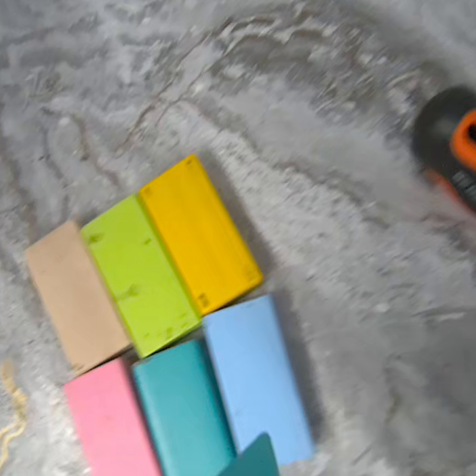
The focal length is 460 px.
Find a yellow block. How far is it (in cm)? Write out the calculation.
Position in the image: (217, 266)
Opposite edges: (163, 173), (233, 299)
Span in pixels = √((233 - 163)² + (299 - 173)²) = 144 px
True span ≈ 5.8 cm
Distance = focal length × true span / span in pixels = 460 × 5.8 / 144 = 18.5 cm
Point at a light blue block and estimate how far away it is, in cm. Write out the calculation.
Position in the image: (245, 338)
Opposite edges: (222, 395), (293, 375)
Span in pixels = √((293 - 222)² + (395 - 375)²) = 74 px
True span ≈ 2.9 cm
Distance = focal length × true span / span in pixels = 460 × 2.9 / 74 = 18.0 cm
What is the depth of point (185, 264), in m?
0.190
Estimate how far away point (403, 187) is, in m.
0.188
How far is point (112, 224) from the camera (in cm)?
19.6
